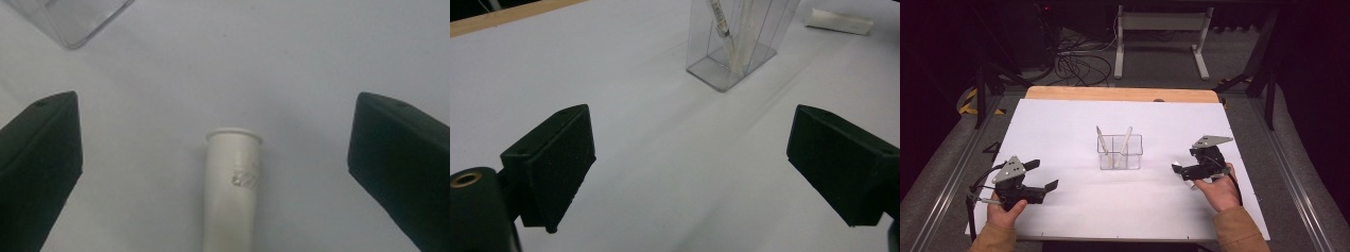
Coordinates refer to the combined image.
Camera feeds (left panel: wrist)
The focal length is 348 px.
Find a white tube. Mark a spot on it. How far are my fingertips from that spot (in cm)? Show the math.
Where the fingertips would meet: pixel (205, 107), depth ≈ 11.2 cm
White tube: pixel (232, 208), depth ≈ 14.2 cm
Ahead = object depth - fingertip depth = 14.2 - 11.2 = 3.0 cm
Right of the fingertips ≈ 1.3 cm
Down from the fingertips ≈ 4.3 cm
Total distance = √(ahead² + right² + down²) = √(3.0² + 1.3² + 4.3²) = 5.4 cm
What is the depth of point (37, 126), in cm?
7.5
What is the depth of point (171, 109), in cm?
18.9
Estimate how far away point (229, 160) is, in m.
0.150
